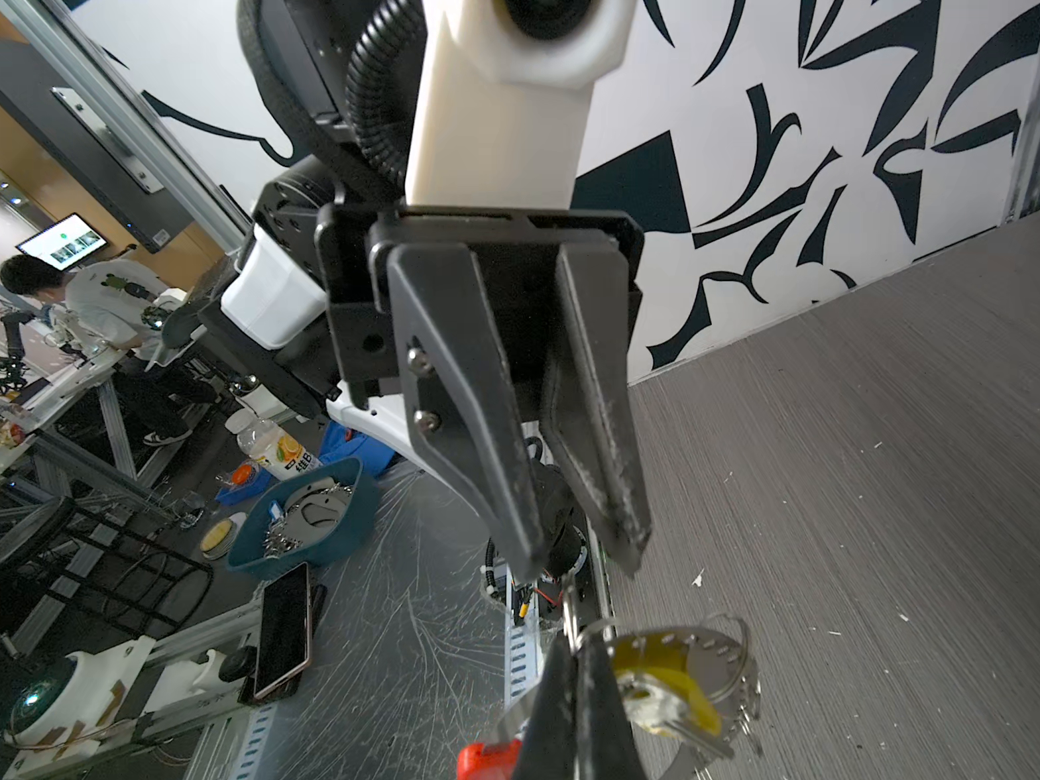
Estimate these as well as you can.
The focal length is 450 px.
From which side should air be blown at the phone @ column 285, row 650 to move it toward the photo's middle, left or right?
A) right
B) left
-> B
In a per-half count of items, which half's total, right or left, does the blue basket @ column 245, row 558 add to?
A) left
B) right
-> A
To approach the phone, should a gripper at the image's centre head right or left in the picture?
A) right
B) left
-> B
